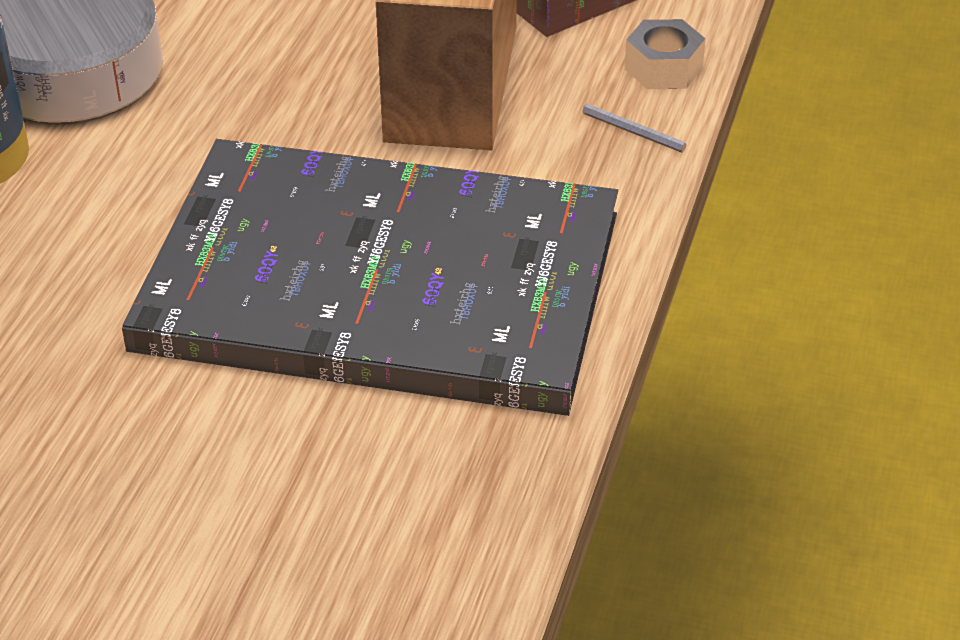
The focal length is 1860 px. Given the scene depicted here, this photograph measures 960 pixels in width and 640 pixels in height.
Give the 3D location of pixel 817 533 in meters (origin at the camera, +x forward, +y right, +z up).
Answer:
(1.726, 0.313, -0.198)

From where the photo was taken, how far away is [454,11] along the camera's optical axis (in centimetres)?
78.2

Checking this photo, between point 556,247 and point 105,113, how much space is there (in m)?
0.23

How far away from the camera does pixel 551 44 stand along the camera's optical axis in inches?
35.06

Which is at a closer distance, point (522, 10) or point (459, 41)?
point (459, 41)

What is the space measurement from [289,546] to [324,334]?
0.10 m

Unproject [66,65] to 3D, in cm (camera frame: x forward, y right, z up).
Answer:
(82.3, -18.3, 11.3)

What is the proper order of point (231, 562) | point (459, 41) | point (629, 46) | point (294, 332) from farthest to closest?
1. point (629, 46)
2. point (459, 41)
3. point (294, 332)
4. point (231, 562)

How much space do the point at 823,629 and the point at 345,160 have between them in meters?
0.98

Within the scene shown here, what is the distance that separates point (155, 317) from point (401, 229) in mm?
109

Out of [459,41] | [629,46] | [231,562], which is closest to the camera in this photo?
[231,562]

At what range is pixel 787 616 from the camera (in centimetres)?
165.7

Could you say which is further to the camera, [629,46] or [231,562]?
[629,46]

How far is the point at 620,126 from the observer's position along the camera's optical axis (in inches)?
33.06

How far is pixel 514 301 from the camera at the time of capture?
2.423 feet

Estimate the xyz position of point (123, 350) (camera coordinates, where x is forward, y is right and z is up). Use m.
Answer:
(0.739, -0.142, -0.012)

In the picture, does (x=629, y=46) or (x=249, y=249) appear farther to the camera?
(x=629, y=46)

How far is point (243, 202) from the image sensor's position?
78.4 centimetres

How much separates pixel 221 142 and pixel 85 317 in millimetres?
108

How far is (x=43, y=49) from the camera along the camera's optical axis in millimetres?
829

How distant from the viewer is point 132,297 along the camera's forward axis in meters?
0.76

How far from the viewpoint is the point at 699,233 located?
2.04 m

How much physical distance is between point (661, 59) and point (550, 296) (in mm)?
166
